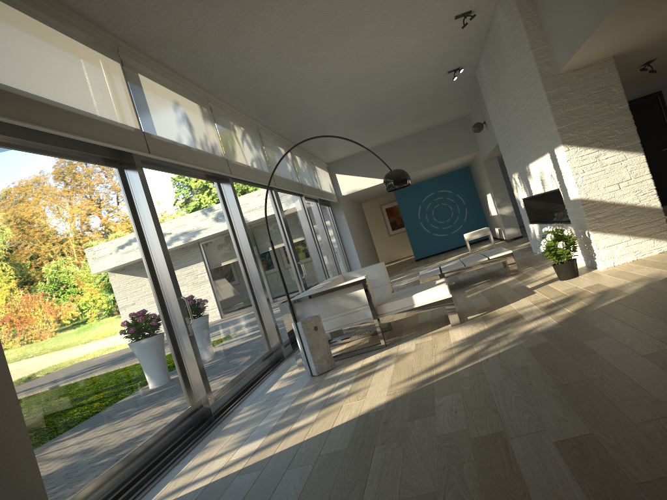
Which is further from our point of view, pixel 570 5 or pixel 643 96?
pixel 643 96

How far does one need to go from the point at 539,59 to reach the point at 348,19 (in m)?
1.92

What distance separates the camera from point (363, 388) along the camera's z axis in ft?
12.9

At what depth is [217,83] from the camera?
244 inches

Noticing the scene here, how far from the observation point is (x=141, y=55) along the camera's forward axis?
483cm

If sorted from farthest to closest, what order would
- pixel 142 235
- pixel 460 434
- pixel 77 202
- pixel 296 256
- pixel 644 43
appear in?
pixel 296 256 > pixel 644 43 > pixel 142 235 > pixel 77 202 > pixel 460 434

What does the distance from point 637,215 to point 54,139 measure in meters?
5.09

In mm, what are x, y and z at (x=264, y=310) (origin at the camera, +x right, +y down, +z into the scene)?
(-744, 733, 6253)

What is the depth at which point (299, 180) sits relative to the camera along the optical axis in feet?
32.8

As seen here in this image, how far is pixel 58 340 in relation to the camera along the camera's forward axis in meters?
3.19

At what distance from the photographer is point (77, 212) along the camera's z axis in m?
3.73

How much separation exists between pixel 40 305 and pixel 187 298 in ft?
5.34

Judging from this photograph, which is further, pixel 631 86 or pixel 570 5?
pixel 631 86

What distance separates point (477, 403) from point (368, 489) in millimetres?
863

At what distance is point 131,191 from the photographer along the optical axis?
4.45 m

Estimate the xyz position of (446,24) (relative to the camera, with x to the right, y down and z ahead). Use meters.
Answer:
(1.29, -2.49, 6.59)

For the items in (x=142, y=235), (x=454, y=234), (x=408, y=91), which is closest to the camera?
(x=142, y=235)

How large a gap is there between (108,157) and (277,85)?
308 cm

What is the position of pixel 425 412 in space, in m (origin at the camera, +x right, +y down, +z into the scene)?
(0.48, 0.89, 3.02)

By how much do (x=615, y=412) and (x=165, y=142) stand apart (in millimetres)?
3879

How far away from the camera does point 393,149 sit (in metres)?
13.6

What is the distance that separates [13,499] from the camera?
2304 mm

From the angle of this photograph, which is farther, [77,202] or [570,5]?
[570,5]
